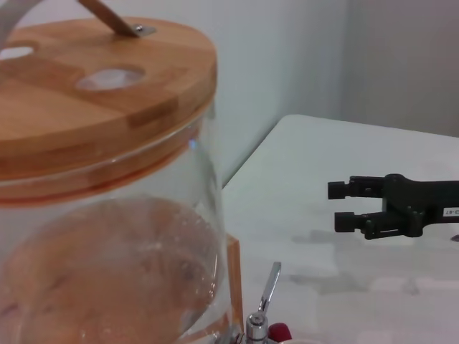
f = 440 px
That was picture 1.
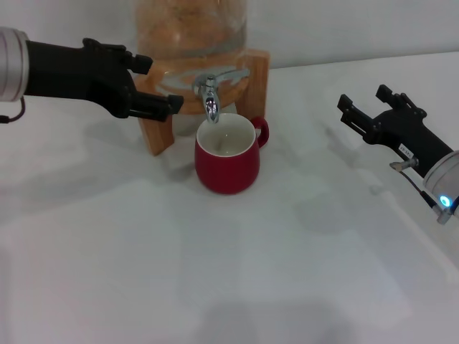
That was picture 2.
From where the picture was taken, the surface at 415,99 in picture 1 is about 1.075 m away.
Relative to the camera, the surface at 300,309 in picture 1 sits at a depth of 0.415 m.
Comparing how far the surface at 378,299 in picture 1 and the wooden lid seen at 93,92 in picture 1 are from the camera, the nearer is the wooden lid seen at 93,92 in picture 1.
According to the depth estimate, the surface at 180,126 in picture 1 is 0.166 m from the camera.
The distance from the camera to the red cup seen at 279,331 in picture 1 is 0.384 m.
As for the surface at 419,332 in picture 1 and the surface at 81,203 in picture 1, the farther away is the surface at 419,332 in picture 1.
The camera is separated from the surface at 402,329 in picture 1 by 0.389 m.
